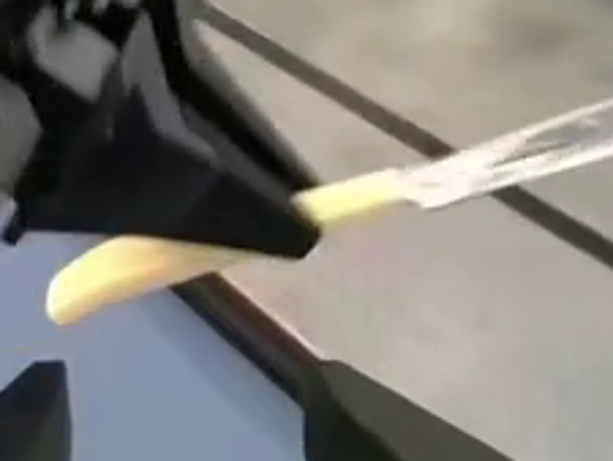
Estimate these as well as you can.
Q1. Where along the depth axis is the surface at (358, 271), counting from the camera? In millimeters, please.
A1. 1764

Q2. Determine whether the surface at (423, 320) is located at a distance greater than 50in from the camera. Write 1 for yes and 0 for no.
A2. 1

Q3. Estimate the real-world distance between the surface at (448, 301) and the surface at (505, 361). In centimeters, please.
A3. 15.4

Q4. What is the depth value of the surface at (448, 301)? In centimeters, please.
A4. 174.1

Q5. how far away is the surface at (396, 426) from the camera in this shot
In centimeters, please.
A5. 9.1

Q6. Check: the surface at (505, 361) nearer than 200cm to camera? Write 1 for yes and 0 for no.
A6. 1

